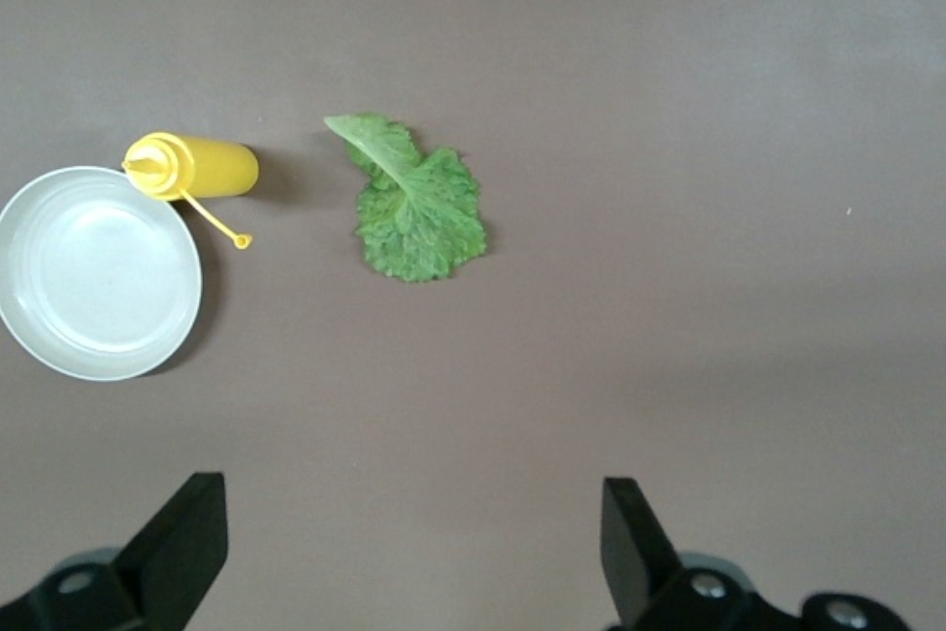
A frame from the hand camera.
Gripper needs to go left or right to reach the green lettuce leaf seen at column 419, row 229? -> That's left.
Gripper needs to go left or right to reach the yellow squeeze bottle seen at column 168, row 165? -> That's left.
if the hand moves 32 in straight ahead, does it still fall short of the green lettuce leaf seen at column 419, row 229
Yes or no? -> No.
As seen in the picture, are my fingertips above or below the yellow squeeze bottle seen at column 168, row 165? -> In the picture, the fingertips are below the yellow squeeze bottle seen at column 168, row 165.
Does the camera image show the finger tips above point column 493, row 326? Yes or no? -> No.
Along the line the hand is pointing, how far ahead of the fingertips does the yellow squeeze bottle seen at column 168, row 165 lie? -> 11.3 in forward.
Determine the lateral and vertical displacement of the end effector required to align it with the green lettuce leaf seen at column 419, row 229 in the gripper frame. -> The gripper should go 0.9 in left and 1.5 in up.
